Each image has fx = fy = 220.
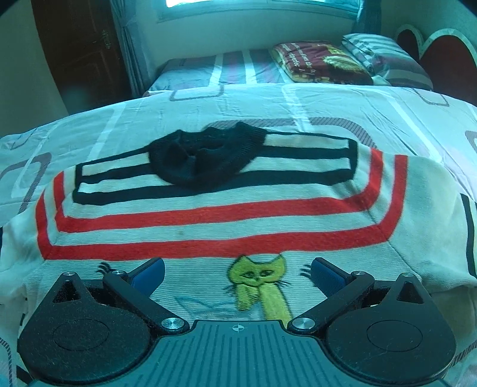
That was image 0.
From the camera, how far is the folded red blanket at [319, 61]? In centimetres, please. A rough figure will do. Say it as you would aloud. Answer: Ninety-seven centimetres
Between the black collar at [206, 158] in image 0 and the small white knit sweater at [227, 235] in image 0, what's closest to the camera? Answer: The small white knit sweater
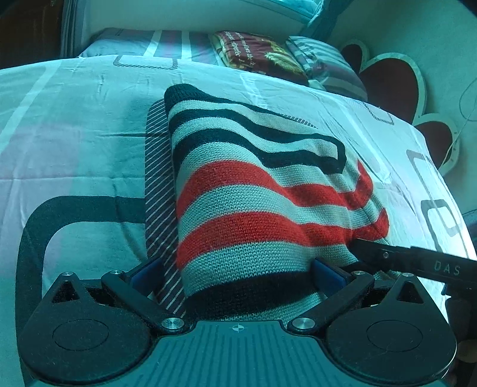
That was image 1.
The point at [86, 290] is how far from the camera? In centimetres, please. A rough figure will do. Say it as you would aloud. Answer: Seven centimetres
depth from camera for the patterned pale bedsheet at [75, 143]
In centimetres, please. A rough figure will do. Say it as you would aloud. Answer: Sixteen centimetres
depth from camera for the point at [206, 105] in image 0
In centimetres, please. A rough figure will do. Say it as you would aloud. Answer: Thirty-six centimetres
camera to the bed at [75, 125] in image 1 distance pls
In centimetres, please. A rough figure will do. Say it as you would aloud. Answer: Seventeen centimetres
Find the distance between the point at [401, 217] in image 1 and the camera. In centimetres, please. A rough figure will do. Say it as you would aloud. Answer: Twenty-eight centimetres
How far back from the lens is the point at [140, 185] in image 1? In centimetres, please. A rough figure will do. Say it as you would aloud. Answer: Seventeen centimetres
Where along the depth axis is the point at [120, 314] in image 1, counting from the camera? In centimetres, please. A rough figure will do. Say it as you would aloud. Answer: Six centimetres
